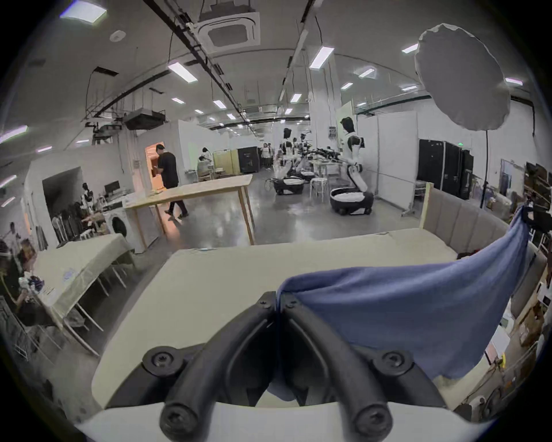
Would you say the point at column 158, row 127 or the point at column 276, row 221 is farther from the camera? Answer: The point at column 158, row 127.
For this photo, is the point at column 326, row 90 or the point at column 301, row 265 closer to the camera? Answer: The point at column 301, row 265.
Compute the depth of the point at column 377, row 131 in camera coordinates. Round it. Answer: 2.6 meters.
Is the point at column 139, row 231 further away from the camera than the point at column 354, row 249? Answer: Yes.
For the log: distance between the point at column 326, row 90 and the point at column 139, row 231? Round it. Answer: 6.4 meters.
